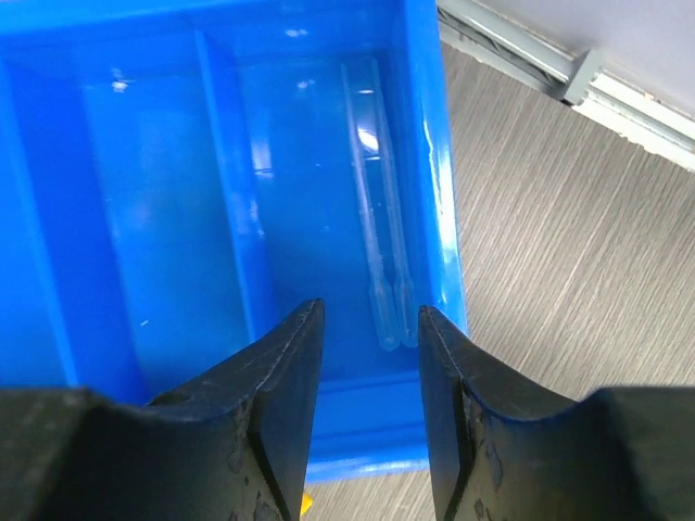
> What's the straight distance from the point at column 512, row 167 over to the point at column 376, row 191? Report lengths in centimetres. A rough figure will do. Tell me briefly.
Close to 8 centimetres.
> What is the distance between the camera and the point at column 621, row 302? Report lengths in centimetres. A rough figure will do. Tell me briefly.
It's roughly 27 centimetres from the lens.
> distance camera the point at column 335, row 131
Report lengths in centimetres. A rough figure will do. Tell me briefly.
Roughly 25 centimetres from the viewpoint.
> Find the distance between the point at column 335, row 131 and the point at column 102, row 198. Report lengths in centimetres. A rough figure will do. Tell me briefly.
I'd say 13 centimetres.
> how far the point at column 520, row 157 from the point at column 621, row 302
Report lengths in centimetres. A rough figure will do. Tell me briefly.
11 centimetres
